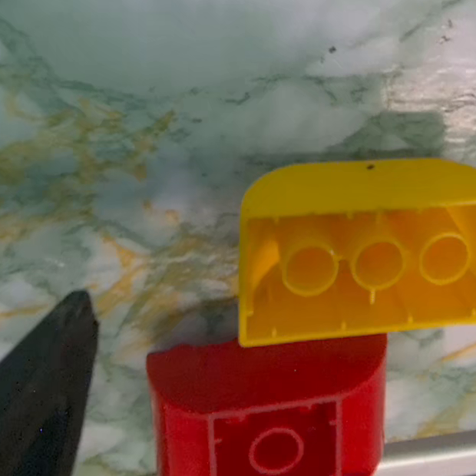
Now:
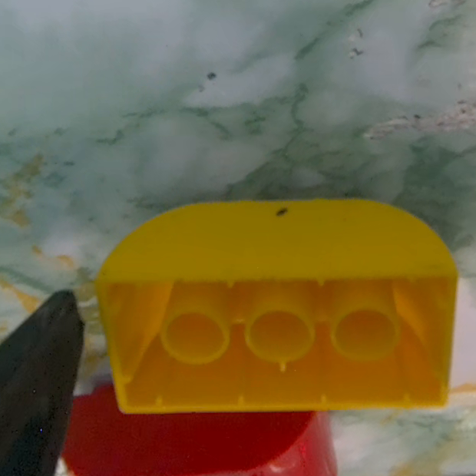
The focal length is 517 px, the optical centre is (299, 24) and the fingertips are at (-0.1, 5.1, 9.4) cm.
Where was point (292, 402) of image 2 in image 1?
[385, 325]
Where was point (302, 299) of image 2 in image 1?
[398, 232]
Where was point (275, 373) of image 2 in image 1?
[367, 303]
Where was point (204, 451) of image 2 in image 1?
[298, 381]
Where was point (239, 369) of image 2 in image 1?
[341, 299]
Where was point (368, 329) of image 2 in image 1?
[449, 255]
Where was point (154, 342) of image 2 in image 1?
[275, 277]
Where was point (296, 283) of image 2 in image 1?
[399, 215]
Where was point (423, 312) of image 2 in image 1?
out of view
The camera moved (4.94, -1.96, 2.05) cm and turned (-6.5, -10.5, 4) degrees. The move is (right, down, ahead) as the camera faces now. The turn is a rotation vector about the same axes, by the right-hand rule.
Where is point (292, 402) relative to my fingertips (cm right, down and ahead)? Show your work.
Same point in image 1: (385, 325)
Lens distortion: small
Corrected for the turn = (385, 325) rotated by (6.5, 10.5, -4) degrees = (498, 254)
Disparity in x = 498 − 292 = 206 px
Pixels from centre = 498 − 299 = 199 px
Depth = (focal length × move right − pixels from centre × move ahead) ÷ disparity = (517 × 4.94 − 199 × 2.05) ÷ 206 = (2553.98 − 407.95) ÷ 206 = 2146.03 ÷ 206 = 10.4 cm
Right of the camera ≈ -0.1 cm
Down from the camera ≈ 7.2 cm
From the fingertips = (right, down, depth) − fingertips = (-0.1, 7.2, 10.4) − (-0.1, 5.1, 9.4) = (0.0, 2.1, 1.0) cm
If I closed now, would that point be between the fingertips? no
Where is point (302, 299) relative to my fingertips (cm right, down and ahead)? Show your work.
Same point in image 1: (398, 232)
Lens distortion: small
Corrected for the turn = (398, 232) rotated by (6.5, 10.5, -4) degrees = (508, 165)
Disparity in x = 508 − 302 = 206 px
Pixels from centre = 508 − 299 = 209 px
Depth = (focal length × move right − pixels from centre × move ahead) ÷ disparity = (517 × 4.94 − 209 × 2.05) ÷ 206 = (2553.98 − 428.45) ÷ 206 = 2125.53 ÷ 206 = 10.3 cm
Right of the camera ≈ 0.1 cm
Down from the camera ≈ 5.2 cm
From the fingertips = (right, down, depth) − fingertips = (0.1, 5.2, 10.3) − (-0.1, 5.1, 9.4) = (0.2, 0.1, 0.9) cm
If I closed now, would that point be between the fingertips? maybe
